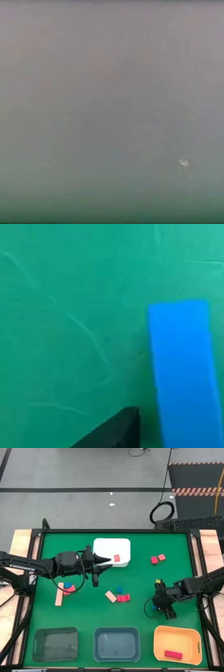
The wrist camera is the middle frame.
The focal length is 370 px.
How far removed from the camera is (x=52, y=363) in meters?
0.112

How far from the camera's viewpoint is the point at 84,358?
110 millimetres

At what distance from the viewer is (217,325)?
0.342 ft

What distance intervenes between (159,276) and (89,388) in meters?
0.038

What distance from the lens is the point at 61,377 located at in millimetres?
111

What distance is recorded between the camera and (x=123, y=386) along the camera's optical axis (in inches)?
4.22

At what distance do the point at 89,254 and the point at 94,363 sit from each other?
0.032 m

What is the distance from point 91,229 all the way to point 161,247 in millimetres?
22

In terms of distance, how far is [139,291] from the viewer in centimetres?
10.9

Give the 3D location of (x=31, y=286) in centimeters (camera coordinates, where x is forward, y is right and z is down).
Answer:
(11.6, -2.3, -1.4)

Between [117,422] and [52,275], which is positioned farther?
[52,275]

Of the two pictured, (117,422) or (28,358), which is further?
(28,358)

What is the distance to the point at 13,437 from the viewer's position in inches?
4.40

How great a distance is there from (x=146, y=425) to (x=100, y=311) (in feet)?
0.116

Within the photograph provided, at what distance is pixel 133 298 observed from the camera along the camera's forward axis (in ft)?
0.359

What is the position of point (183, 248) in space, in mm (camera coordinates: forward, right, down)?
(108, 21, -25)

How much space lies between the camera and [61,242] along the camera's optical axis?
0.116m

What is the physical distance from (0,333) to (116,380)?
0.122 ft

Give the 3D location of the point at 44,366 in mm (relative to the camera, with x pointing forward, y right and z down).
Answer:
(112, -19, 9)

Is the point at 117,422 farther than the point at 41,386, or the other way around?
the point at 41,386
